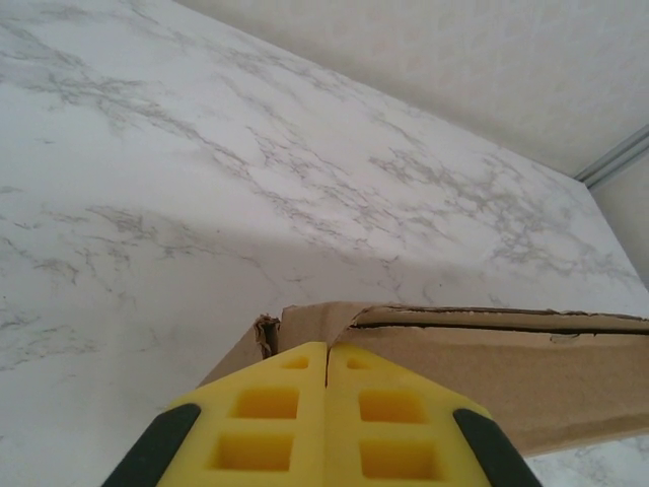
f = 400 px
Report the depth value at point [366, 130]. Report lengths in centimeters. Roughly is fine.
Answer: 52 centimeters.
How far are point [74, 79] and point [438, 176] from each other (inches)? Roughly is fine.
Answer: About 17 inches apart.
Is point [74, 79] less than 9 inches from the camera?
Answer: no
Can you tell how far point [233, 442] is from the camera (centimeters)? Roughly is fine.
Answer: Its depth is about 6 centimeters.
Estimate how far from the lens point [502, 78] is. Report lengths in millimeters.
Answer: Maybe 628 millimeters.
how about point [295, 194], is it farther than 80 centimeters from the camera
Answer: no
